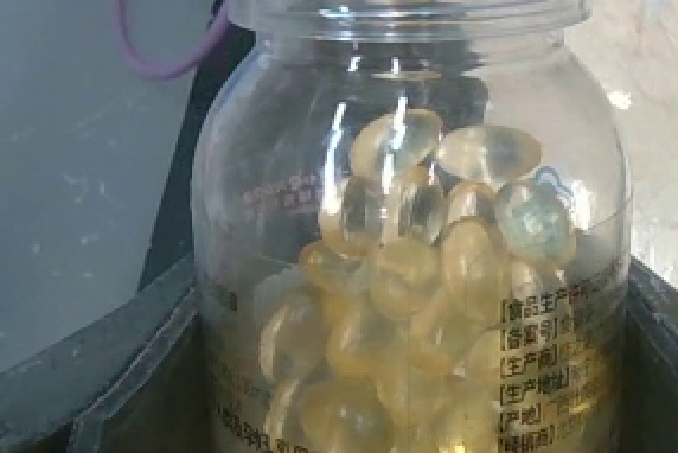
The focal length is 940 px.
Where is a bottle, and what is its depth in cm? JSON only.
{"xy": [411, 174], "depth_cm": 8.8}
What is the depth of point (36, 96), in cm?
49.4
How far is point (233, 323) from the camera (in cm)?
9.6
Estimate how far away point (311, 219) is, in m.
0.090
